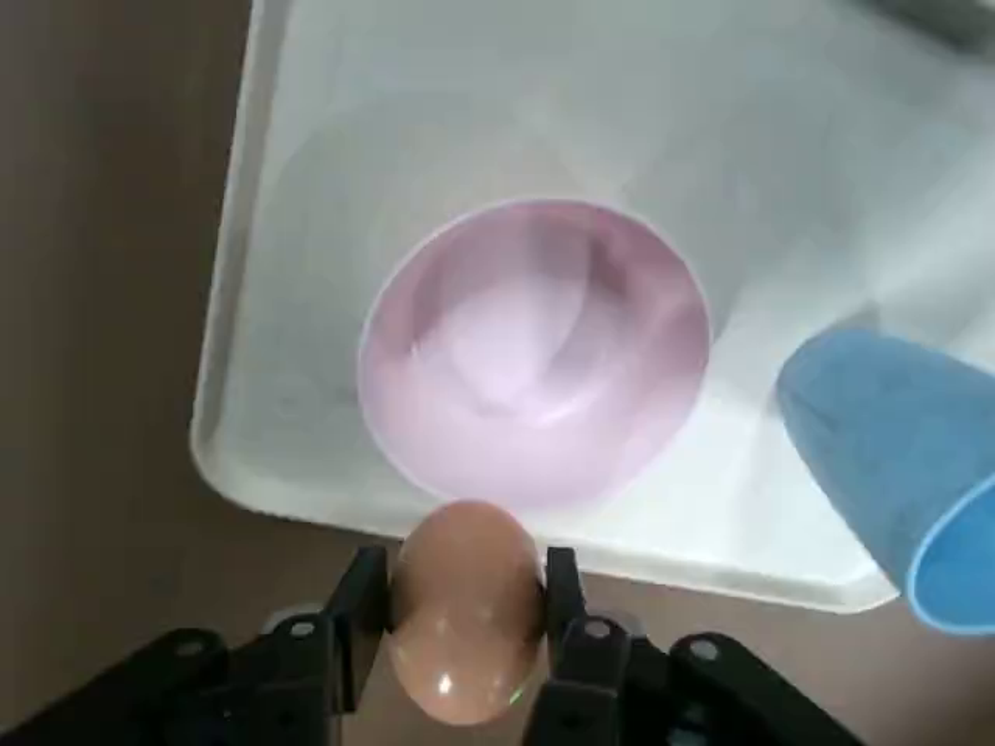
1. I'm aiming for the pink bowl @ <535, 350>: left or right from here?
right
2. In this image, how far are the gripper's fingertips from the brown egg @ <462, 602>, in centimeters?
1.9 cm
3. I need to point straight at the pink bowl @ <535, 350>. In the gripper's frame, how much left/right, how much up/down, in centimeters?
right: 2.1 cm / up: 5.2 cm
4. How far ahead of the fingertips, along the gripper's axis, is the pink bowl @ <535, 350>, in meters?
0.095 m
